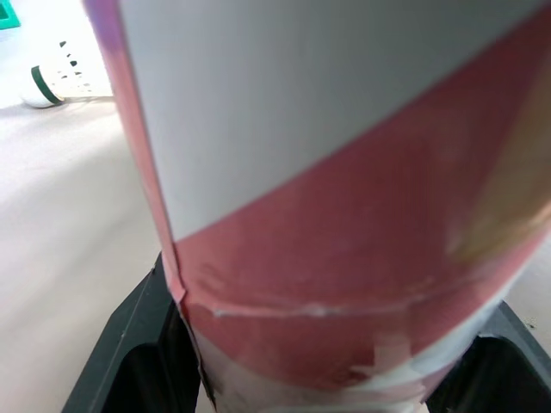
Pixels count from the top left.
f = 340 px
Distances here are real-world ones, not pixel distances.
What is the direct line distance between the point at (212, 352) and the point at (64, 230)? Answer in a sentence. The distance separating the point at (212, 352) and the point at (64, 230) is roughly 0.090 m.
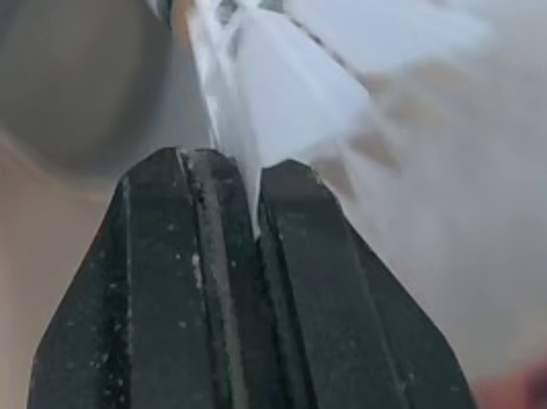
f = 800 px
What is the direct line distance between the point at (123, 354) and the point at (236, 156)? Answer in a sentence. The distance separating the point at (123, 354) and the point at (236, 156) is roughly 0.038 m.
